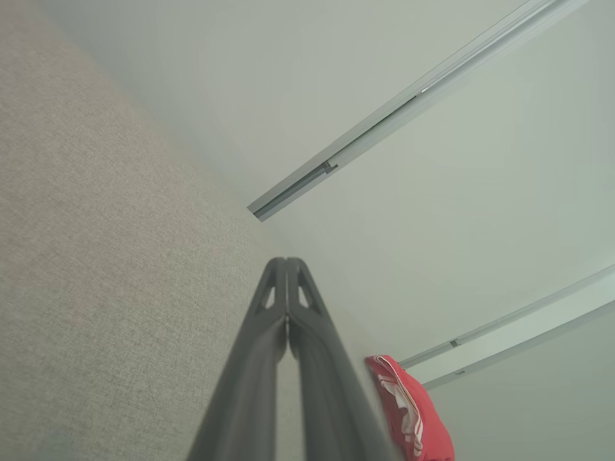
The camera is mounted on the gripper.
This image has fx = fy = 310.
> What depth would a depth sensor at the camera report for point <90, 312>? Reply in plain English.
Point <90, 312> sits 0.179 metres from the camera.
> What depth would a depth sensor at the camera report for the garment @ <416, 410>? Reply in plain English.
The garment @ <416, 410> sits 0.481 metres from the camera.
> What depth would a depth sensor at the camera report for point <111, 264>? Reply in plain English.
Point <111, 264> sits 0.209 metres from the camera.
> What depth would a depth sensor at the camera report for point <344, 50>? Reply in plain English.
Point <344, 50> sits 0.661 metres from the camera.
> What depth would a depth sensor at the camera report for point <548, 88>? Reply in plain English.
Point <548, 88> sits 0.687 metres from the camera.
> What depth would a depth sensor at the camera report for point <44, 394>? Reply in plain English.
Point <44, 394> sits 0.140 metres from the camera.
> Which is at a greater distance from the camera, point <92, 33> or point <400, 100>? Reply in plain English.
Of the pair point <92, 33> and point <400, 100>, the one farther out is point <400, 100>.
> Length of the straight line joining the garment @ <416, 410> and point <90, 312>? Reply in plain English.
As the crow flies, the garment @ <416, 410> to point <90, 312> is 0.486 metres.
